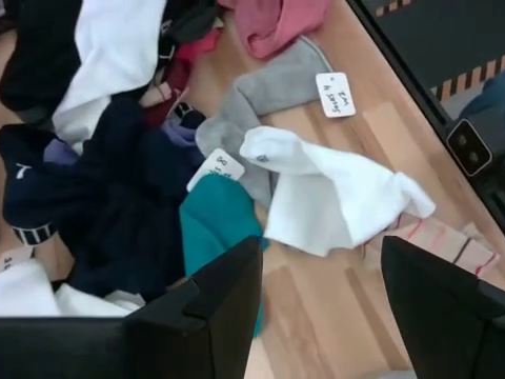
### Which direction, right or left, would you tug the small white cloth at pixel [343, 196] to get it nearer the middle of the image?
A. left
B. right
A

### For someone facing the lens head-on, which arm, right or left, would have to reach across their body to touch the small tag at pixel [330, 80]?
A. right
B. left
A

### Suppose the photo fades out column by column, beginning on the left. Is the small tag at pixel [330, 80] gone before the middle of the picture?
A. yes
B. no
B

